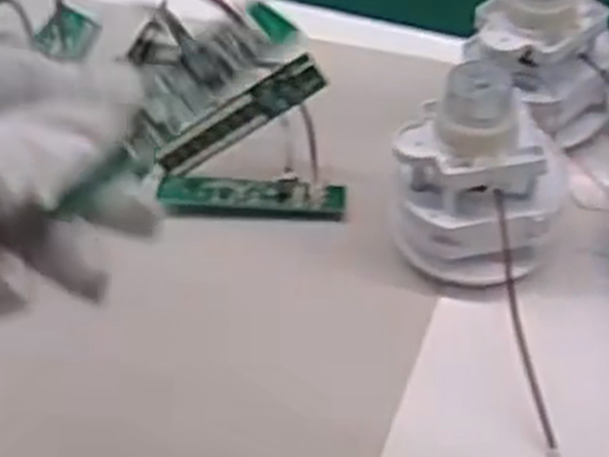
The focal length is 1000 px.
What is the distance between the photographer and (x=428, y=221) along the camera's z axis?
38.7 cm

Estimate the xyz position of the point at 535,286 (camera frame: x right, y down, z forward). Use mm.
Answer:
(95, 24, 404)

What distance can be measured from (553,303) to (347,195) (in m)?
0.106

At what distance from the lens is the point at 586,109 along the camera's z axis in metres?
0.455

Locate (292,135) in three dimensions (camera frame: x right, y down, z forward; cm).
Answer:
(-0.5, -4.1, 44.5)

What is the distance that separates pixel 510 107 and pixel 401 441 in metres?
0.130

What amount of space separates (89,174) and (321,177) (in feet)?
0.662

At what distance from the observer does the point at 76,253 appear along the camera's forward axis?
0.246 m

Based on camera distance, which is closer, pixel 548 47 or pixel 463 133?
pixel 463 133

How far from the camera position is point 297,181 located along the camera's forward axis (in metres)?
0.442

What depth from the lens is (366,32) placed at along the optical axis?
1.590ft

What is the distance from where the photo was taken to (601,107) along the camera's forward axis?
1.497 ft

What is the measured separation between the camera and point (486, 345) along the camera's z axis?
1.258 ft

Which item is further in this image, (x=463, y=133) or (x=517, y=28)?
(x=517, y=28)

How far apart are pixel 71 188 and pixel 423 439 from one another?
16.9cm

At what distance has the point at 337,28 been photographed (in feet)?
1.583

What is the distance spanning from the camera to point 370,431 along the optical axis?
370 millimetres

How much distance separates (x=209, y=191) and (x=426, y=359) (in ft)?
0.419

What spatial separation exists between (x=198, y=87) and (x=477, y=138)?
139 millimetres

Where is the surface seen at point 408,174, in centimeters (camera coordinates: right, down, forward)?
(4.2, -2.2, 40.0)
